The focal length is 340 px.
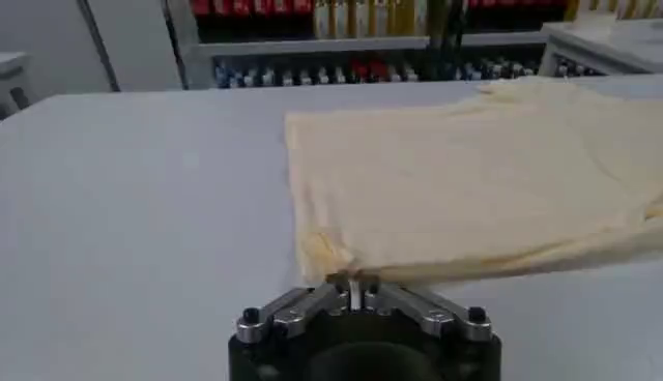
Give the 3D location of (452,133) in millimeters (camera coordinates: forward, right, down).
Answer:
(461, 162, -84)

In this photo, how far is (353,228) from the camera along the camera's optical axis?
0.302 m

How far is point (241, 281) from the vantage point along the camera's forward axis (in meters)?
0.257

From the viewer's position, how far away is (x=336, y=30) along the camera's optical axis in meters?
1.278

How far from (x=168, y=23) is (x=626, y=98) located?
4.144 ft

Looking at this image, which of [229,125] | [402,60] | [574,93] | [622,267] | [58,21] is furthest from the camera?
[58,21]

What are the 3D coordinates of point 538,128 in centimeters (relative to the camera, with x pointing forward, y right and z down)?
(46.4, 28.1, -9.1)

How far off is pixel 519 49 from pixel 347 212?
1571mm

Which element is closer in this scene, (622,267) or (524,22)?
(622,267)

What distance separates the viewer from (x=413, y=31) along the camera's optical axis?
1295mm

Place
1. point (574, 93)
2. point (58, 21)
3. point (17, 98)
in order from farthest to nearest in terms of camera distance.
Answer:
point (58, 21) → point (17, 98) → point (574, 93)

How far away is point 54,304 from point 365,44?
126.3 cm

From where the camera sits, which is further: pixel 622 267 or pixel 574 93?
pixel 574 93

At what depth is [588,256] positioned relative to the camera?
0.272 meters

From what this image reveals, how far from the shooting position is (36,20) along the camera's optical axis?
1.728 meters

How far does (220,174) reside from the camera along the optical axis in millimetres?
384

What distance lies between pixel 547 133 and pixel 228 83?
1233 mm

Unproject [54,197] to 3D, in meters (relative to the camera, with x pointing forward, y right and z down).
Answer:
(0.353, -0.290, 0.002)

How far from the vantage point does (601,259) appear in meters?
0.269

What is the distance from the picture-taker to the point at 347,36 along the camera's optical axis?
1291mm

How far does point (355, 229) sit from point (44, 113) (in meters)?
0.569

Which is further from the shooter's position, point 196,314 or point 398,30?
point 398,30

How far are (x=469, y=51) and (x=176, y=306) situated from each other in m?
1.630
